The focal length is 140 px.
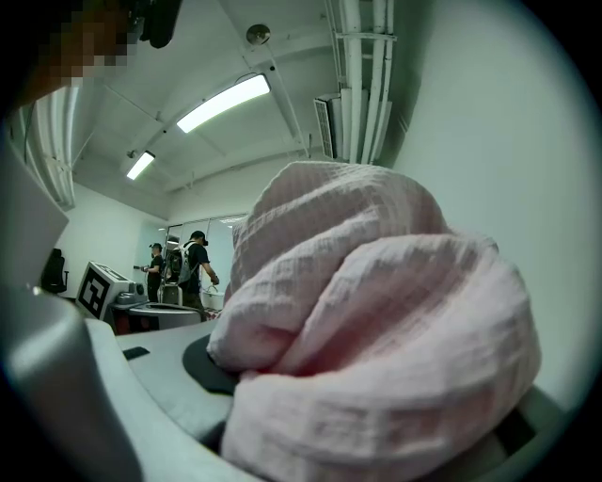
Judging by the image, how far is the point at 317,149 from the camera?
226.9 centimetres

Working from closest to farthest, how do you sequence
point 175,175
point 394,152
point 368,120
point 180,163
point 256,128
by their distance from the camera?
point 368,120 → point 394,152 → point 256,128 → point 180,163 → point 175,175

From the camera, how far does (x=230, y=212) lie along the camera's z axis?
2.716m

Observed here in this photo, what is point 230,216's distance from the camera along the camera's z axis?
2.749m

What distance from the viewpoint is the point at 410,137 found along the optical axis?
100.7cm

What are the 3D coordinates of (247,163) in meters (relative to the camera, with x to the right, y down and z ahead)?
(-1.199, -1.680, 2.789)

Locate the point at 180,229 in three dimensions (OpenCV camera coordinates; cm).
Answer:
(-331.0, -28.8, 314.6)

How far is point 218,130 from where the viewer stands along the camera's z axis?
1.833 meters

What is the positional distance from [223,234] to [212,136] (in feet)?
6.369

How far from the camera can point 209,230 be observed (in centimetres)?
293.0

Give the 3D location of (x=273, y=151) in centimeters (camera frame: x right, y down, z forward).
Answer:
(-52.6, -159.7, 228.9)

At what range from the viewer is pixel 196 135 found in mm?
1822

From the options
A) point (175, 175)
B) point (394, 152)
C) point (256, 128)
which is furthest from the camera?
point (175, 175)

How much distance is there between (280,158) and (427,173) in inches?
101.16

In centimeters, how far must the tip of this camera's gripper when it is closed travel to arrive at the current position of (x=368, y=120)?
175.5

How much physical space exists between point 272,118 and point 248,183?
1.362 metres

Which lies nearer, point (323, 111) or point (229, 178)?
point (323, 111)

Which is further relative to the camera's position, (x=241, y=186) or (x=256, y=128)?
(x=241, y=186)

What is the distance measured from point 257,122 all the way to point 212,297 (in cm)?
305.2

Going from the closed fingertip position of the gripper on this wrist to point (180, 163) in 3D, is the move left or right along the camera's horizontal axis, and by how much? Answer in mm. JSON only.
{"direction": "left", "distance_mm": 2818}

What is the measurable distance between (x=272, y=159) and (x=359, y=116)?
206.2 centimetres

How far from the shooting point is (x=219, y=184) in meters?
2.915

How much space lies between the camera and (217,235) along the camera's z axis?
2.864 metres

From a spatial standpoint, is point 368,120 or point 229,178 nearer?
point 368,120

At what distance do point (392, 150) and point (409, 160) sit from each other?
0.492 meters

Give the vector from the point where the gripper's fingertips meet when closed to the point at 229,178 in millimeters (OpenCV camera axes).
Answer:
(-1666, -1455, 2777)
